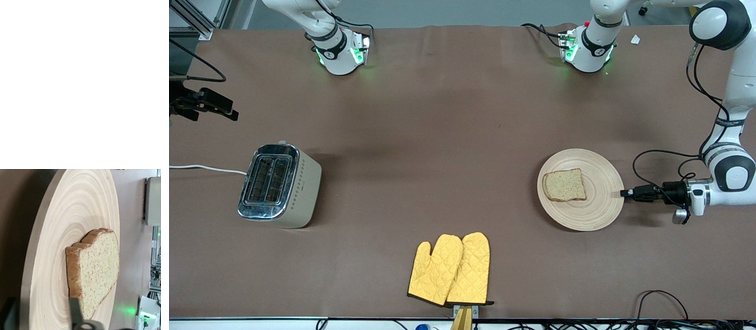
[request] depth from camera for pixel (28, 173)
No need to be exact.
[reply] 8 inches.
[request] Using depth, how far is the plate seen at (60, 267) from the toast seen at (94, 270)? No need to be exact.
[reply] 3 inches.
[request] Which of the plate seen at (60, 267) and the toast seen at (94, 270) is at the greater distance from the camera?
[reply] The toast.
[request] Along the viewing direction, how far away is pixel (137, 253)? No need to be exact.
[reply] 41 inches.
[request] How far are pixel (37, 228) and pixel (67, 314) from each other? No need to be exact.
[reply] 7 inches.
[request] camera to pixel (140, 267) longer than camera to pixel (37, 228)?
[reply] Yes.
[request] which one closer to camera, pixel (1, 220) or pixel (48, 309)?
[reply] Pixel (1, 220).
